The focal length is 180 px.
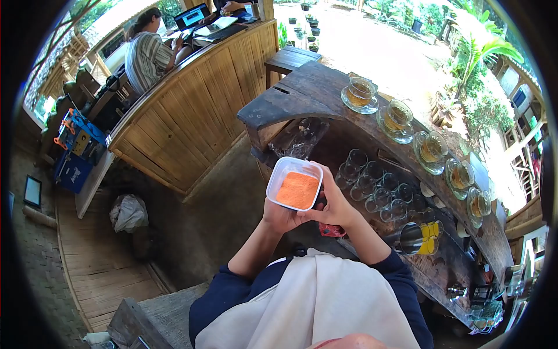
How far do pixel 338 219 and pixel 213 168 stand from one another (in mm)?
1341

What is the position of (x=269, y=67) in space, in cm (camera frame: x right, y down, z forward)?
(-8.0, -75.6, 100.7)

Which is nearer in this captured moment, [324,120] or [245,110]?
[245,110]

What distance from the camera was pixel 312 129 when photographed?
55.6 cm

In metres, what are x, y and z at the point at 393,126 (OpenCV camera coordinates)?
(0.312, -0.154, 0.411)

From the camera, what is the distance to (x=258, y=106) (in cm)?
47.9

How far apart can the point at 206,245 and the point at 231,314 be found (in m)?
1.30

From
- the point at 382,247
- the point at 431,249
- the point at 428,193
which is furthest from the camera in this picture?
the point at 428,193

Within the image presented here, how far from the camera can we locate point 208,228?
1.35 meters

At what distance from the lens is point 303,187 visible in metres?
0.36

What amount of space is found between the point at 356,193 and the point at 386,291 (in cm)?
35.9

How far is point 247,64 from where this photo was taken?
1.04m

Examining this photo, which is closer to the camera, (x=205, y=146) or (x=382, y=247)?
(x=382, y=247)

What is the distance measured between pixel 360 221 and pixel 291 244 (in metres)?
1.05

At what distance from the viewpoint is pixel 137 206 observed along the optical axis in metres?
1.23

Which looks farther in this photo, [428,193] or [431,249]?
[428,193]

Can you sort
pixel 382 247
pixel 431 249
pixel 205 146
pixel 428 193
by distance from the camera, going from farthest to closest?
pixel 205 146 → pixel 428 193 → pixel 431 249 → pixel 382 247

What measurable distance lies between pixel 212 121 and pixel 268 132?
0.80 m

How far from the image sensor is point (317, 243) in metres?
1.27

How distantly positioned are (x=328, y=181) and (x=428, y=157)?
338 millimetres

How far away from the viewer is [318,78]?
0.53 meters

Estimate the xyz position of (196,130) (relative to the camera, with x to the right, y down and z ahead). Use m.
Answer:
(-0.562, -0.339, 1.053)

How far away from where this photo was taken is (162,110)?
0.74m
